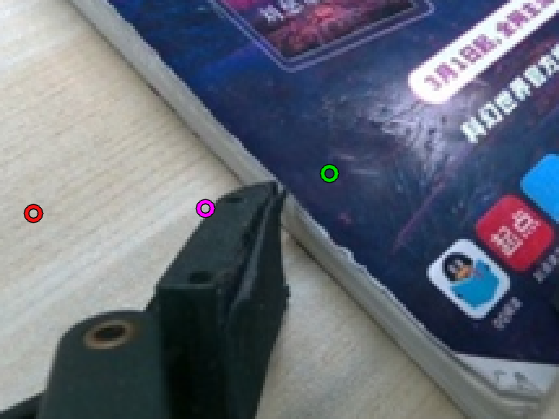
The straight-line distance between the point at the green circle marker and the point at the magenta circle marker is 3 cm.
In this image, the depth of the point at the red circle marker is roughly 12 cm.
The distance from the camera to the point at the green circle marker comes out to 11 cm.
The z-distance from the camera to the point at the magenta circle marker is 12 cm.
